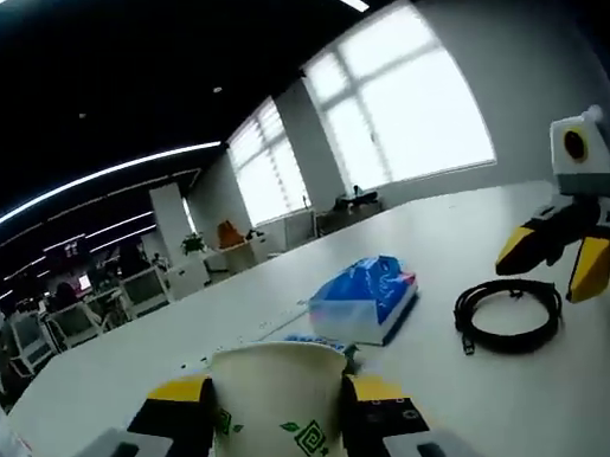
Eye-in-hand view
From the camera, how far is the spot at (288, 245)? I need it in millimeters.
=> 2511mm from the camera.
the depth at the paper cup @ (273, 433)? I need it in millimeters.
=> 71mm from the camera.
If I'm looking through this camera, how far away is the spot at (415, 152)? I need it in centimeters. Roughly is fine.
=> Somewhere near 217cm.
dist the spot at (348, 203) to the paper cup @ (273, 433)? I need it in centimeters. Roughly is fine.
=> Around 241cm.
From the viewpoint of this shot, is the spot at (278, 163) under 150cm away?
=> No.
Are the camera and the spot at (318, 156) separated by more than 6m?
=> No.
